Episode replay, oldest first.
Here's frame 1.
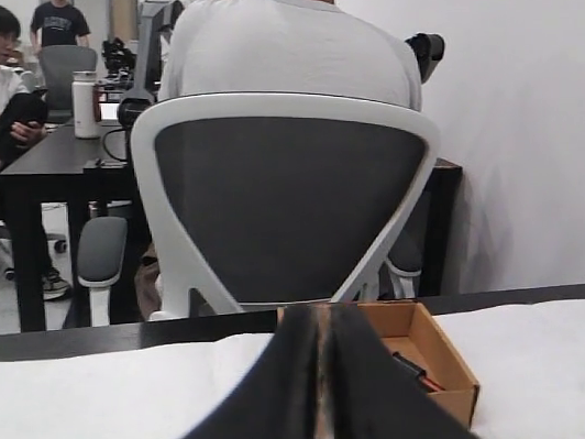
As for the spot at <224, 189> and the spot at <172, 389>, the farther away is the spot at <224, 189>.
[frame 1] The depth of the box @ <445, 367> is 49.7 cm.
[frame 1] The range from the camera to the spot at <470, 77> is 146.4 cm.
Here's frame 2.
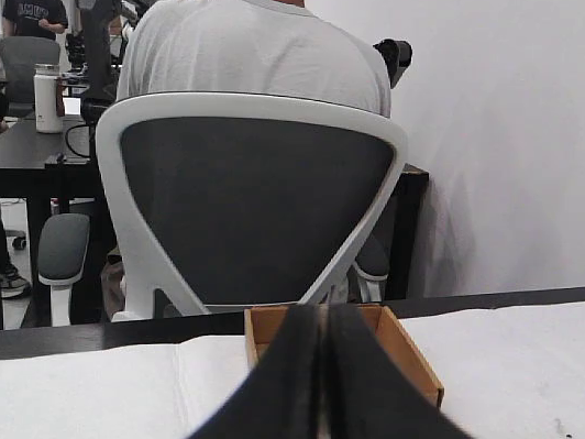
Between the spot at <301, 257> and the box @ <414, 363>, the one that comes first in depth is the box @ <414, 363>.
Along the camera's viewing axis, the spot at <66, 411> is 46.0 cm out.
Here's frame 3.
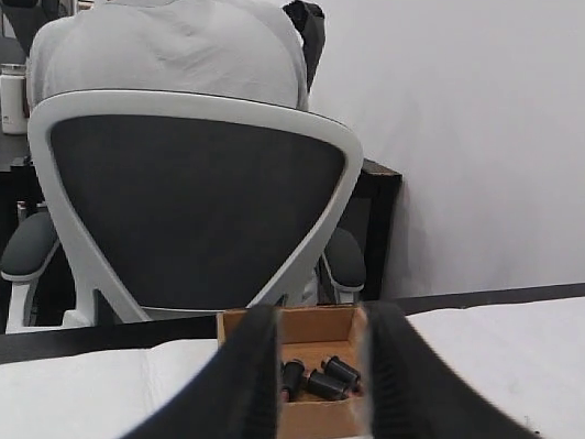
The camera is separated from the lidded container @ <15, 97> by 160.8 cm.
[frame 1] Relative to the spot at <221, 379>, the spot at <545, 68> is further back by 66.9 cm.
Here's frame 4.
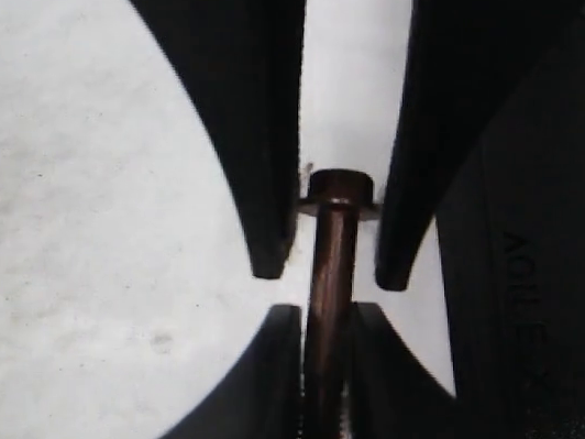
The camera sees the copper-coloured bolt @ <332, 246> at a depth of 11.6 cm.
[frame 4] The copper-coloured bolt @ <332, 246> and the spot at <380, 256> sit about 1.7 cm from each other.
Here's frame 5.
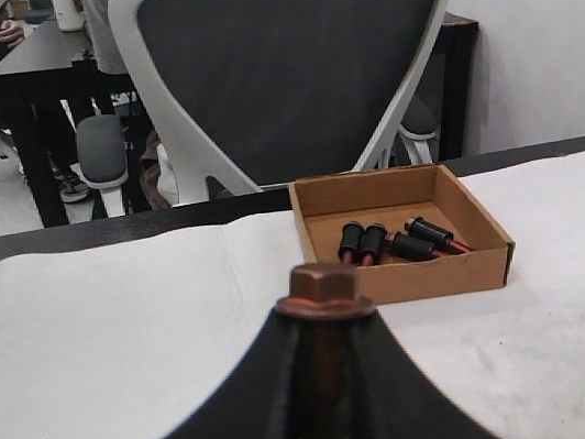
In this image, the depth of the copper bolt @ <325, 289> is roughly 11.1 cm.
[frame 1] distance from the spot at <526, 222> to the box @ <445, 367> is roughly 91.3 cm
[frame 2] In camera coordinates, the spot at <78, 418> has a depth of 45.4 cm.
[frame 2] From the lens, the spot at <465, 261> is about 142.9 cm away.
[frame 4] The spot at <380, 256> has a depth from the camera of 10.2 cm.
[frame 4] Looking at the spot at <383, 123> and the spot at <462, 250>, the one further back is the spot at <383, 123>.
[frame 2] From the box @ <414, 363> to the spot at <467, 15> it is 111.6 cm.
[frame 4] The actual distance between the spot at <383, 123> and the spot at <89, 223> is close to 15.7 cm.
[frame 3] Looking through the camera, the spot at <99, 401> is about 47.8 cm away.
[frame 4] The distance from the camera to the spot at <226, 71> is 7.8 cm.
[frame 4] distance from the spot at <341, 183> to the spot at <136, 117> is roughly 23.0 cm
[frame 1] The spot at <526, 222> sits 129.4 cm from the camera.
